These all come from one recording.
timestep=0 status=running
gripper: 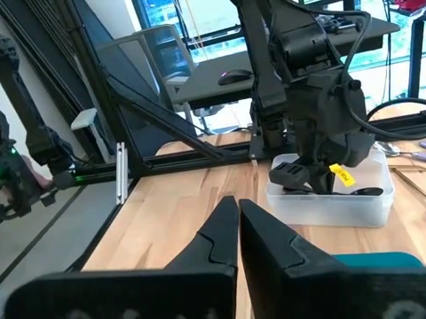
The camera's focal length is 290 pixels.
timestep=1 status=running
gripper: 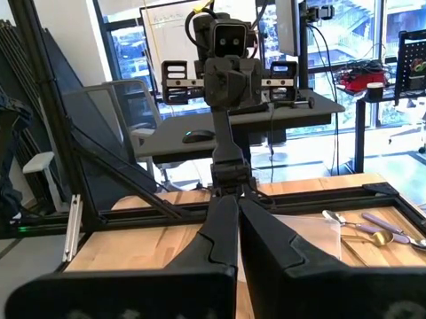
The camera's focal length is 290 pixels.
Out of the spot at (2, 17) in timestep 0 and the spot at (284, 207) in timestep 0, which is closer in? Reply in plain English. Going with the spot at (284, 207) in timestep 0.
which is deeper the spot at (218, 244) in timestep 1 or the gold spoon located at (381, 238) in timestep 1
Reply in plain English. I think the gold spoon located at (381, 238) in timestep 1.
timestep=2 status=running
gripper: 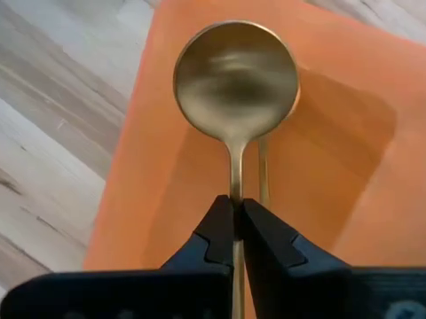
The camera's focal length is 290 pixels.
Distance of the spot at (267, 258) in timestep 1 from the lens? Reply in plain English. Its depth is about 6.8 centimetres.
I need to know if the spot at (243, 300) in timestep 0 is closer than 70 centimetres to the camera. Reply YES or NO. YES
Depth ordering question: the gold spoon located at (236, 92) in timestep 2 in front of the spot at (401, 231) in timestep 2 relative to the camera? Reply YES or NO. YES
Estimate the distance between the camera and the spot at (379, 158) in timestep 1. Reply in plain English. 285.5 centimetres.
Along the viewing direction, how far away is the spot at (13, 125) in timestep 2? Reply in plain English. About 19.2 centimetres from the camera.
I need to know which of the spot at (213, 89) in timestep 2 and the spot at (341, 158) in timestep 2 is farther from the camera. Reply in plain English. The spot at (341, 158) in timestep 2 is further away.
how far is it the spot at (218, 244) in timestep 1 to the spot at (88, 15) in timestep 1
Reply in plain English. 363.0 centimetres or so.
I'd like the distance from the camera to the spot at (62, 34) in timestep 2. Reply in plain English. Approximately 17.4 centimetres.
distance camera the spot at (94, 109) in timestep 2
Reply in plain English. That's 18.0 centimetres.
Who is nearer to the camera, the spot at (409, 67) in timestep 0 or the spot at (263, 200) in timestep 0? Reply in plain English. The closer one is the spot at (263, 200) in timestep 0.
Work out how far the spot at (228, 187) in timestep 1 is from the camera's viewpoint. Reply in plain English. Looks like 67.7 centimetres.
